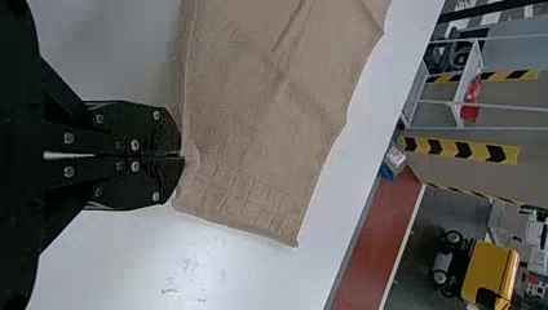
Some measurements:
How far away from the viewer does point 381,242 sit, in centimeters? 242
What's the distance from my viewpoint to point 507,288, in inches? 119
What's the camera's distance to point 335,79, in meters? 0.45
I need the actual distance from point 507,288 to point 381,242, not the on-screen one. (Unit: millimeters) 1833
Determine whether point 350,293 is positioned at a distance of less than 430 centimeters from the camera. Yes.
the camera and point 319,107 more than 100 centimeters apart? No.
